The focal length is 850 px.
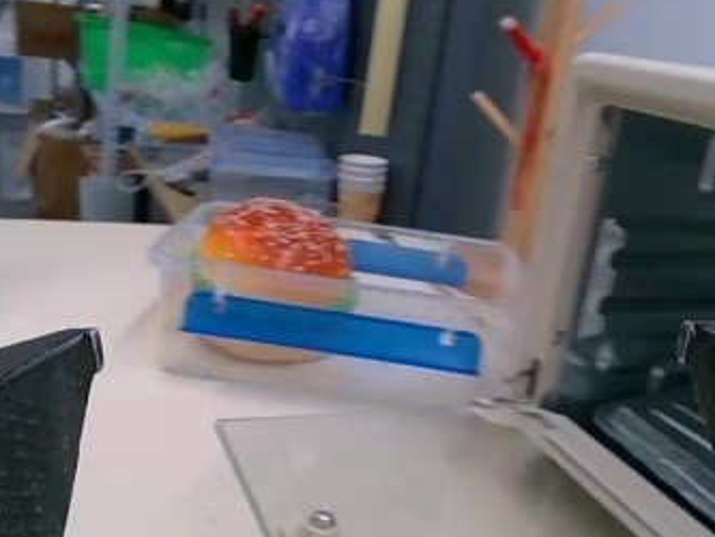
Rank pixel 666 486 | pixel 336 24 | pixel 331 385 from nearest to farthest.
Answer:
pixel 666 486 → pixel 331 385 → pixel 336 24

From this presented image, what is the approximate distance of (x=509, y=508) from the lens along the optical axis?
1.208ft

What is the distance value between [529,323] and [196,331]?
165 mm

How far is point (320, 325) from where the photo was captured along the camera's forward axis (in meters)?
0.425

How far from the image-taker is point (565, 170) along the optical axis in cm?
37.1

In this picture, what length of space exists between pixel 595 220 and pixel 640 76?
69mm

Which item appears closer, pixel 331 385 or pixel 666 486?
pixel 666 486

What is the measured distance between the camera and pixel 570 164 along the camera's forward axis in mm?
370

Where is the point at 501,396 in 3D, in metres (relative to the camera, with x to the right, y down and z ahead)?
(0.067, 0.059, 0.392)

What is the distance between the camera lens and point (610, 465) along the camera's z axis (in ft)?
1.113

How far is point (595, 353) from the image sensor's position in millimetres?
390

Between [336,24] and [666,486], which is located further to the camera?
[336,24]

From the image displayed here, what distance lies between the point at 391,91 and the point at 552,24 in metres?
0.578

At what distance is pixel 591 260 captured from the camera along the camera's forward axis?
376 millimetres

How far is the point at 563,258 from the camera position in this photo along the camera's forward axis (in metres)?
0.373

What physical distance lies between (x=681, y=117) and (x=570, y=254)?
0.262ft

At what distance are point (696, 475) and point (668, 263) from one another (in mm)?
102

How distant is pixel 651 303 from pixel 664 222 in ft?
0.128

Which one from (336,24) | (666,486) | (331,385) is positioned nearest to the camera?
(666,486)

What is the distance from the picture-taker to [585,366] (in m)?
0.390

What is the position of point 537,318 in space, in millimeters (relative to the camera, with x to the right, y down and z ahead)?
(82, 23, 384)

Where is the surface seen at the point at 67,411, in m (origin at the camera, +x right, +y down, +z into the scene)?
(-0.031, 0.016, 0.092)
